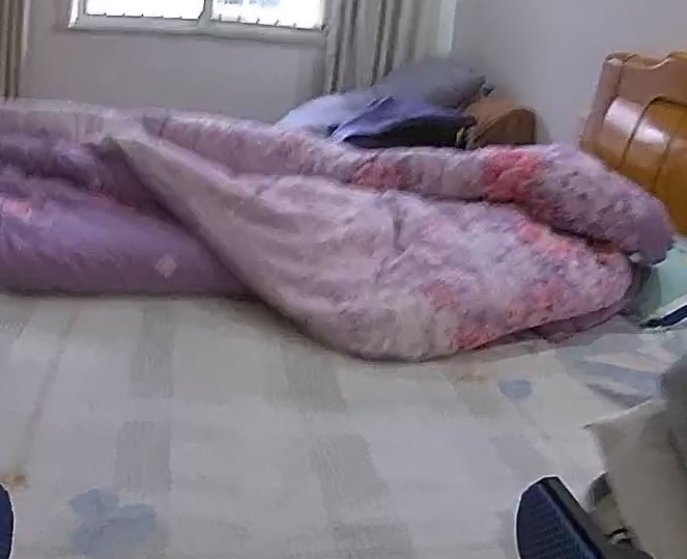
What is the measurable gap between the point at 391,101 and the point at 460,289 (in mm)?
1728

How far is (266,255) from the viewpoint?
0.955 meters

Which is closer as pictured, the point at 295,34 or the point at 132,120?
the point at 132,120

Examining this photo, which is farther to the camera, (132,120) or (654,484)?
(132,120)

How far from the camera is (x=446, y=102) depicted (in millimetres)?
2576

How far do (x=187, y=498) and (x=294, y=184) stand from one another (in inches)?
25.91

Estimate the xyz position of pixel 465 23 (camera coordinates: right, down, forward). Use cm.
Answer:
(65.3, -131.2, 306.6)

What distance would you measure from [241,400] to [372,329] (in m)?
0.246

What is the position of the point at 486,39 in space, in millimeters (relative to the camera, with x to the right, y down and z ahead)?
(709, -1148, 2878)

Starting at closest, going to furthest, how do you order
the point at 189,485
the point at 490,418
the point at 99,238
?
the point at 189,485 → the point at 490,418 → the point at 99,238

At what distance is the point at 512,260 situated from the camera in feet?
3.281

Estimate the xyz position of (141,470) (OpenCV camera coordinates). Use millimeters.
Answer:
(-193, 184, 574)

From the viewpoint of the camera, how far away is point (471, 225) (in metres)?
1.076

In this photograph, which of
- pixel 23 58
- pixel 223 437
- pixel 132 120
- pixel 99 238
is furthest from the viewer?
pixel 23 58

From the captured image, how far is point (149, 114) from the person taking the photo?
58.21 inches

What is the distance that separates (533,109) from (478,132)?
30.0cm

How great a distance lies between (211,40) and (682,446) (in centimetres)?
300.2

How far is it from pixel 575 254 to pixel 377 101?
1675 mm

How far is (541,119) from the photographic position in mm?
2440

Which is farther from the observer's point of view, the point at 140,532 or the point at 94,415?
the point at 94,415

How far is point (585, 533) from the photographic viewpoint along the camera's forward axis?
0.096 meters

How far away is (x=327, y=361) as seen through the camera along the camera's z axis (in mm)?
850

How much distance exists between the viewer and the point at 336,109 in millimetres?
2650
